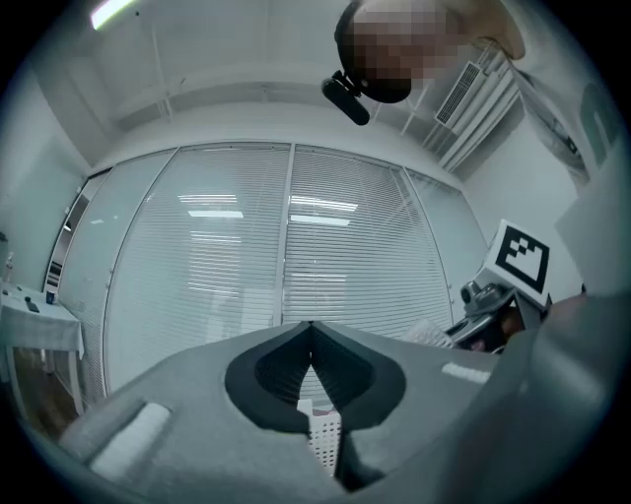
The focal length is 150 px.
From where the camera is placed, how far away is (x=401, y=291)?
0.786 m

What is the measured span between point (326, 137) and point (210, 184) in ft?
3.768

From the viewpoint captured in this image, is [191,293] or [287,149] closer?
[191,293]

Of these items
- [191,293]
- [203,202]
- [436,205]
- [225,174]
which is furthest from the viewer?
[436,205]

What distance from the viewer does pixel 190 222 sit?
0.725m

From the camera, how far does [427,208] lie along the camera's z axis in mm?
1149

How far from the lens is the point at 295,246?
78.1 centimetres

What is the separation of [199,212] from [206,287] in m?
0.479

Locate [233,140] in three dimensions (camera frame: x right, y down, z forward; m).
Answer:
(-0.734, -0.995, 1.048)

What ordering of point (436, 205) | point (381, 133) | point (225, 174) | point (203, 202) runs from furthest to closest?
point (381, 133) → point (436, 205) → point (225, 174) → point (203, 202)

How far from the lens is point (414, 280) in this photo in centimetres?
83.4

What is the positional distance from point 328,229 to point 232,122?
5.411ft

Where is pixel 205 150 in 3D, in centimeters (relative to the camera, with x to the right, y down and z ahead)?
(-98.7, -91.3, 100.5)

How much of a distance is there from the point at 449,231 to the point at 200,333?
75.82 inches

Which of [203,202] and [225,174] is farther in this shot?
[225,174]

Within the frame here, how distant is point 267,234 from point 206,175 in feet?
2.377

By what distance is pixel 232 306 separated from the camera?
1.994 feet

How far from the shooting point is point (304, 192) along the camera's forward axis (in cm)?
94.2

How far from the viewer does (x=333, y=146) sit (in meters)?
1.208

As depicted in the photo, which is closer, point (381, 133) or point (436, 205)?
point (436, 205)

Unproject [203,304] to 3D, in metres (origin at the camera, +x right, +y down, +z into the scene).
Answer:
(-0.525, 0.253, 0.583)

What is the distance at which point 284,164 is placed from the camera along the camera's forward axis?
1.026 m

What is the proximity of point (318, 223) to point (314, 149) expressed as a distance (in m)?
0.804
